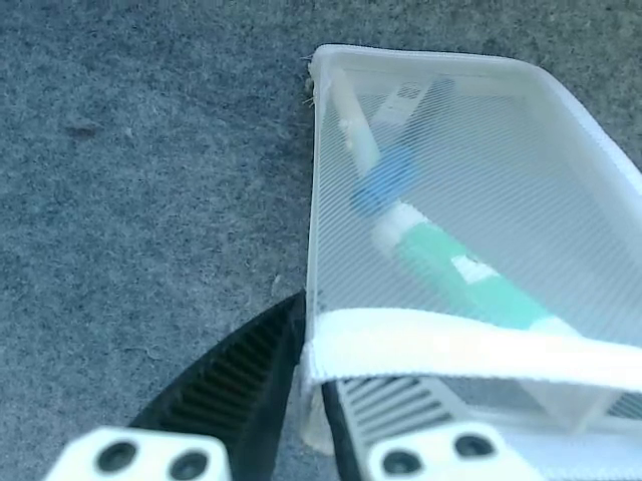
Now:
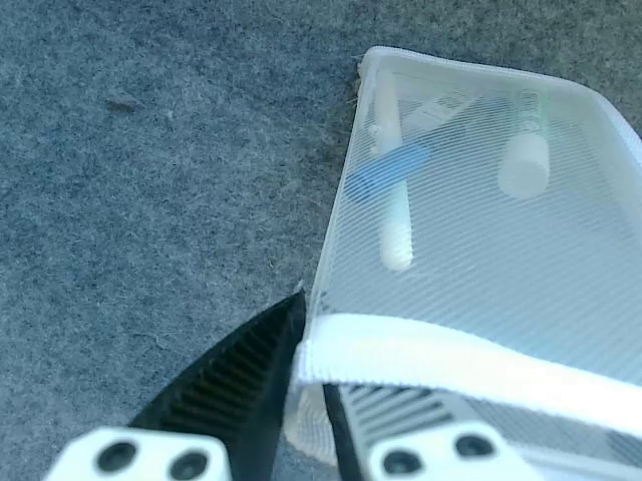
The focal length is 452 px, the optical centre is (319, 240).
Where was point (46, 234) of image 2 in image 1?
[29, 264]
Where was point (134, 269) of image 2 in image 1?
[117, 286]
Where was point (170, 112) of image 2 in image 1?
[128, 130]
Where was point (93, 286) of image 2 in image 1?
[80, 307]
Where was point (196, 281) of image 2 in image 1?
[177, 289]
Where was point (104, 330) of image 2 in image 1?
[97, 348]
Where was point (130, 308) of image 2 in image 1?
[118, 324]
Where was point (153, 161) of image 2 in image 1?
[120, 179]
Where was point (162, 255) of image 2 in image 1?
[141, 268]
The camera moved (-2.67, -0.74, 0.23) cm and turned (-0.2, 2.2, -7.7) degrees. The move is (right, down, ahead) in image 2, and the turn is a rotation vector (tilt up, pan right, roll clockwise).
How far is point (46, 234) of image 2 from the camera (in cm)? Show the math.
In image 1: (29, 264)
Lens distortion: small
Corrected for the turn = (29, 264) rotated by (0.2, -2.2, 7.7) degrees = (3, 222)
Shift in x = 3 - 46 = -43 px
Pixels from centre = 3 - 319 = -316 px
Depth = (focal length × move right - pixels from centre × move ahead) / shift = (452 × (-2.67) - (-316) × 0.23) / (-43) = (-1206.84 - (-72.68)) / (-43) = -1134.16 / (-43) = 26.4 cm
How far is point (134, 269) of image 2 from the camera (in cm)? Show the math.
In image 1: (117, 286)
Lens distortion: small
Corrected for the turn = (117, 286) rotated by (0.2, -2.2, 7.7) degrees = (92, 256)
Shift in x = 92 - 134 = -42 px
Pixels from centre = 92 - 319 = -227 px
Depth = (focal length × move right - pixels from centre × move ahead) / shift = (452 × (-2.67) - (-227) × 0.23) / (-42) = (-1206.84 - (-52.21)) / (-42) = -1154.63 / (-42) = 27.5 cm
